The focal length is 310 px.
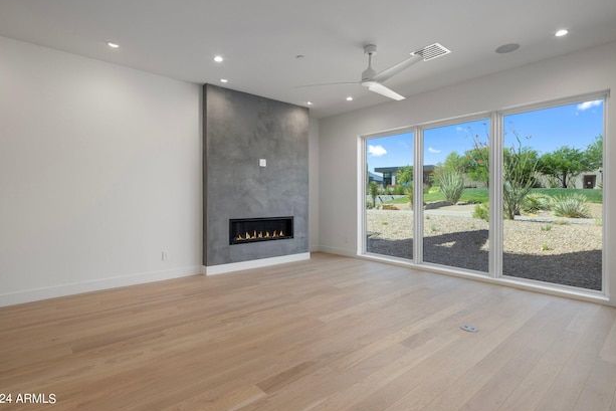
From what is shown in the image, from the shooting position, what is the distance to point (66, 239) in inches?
146

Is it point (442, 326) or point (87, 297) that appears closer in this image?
point (442, 326)

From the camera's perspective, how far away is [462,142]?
15.9 ft

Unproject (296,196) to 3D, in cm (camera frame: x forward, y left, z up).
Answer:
(588, 21, 17)

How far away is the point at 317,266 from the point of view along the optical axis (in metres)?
5.37

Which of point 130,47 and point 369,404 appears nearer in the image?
point 369,404

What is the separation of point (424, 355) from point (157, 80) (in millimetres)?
4656

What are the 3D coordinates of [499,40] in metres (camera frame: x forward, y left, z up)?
(3.37, -2.06, 1.77)

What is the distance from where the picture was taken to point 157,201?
175 inches

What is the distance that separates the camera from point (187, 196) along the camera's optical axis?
4731 mm

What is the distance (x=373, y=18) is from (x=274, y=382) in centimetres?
319

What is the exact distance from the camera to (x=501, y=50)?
3.60 m

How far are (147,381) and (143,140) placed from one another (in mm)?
3291

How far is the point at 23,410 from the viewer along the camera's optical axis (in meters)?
1.74

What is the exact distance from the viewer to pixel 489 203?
4486mm

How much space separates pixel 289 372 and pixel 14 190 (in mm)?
3588

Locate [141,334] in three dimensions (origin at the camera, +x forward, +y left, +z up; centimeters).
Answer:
(273, 146, -112)

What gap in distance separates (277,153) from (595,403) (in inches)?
190

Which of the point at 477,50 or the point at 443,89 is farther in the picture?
the point at 443,89

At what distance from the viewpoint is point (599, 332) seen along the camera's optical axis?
2796 mm

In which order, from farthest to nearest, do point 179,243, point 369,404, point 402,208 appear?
1. point 402,208
2. point 179,243
3. point 369,404

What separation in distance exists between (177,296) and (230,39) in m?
3.00

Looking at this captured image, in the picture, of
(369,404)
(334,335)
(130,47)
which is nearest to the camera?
(369,404)
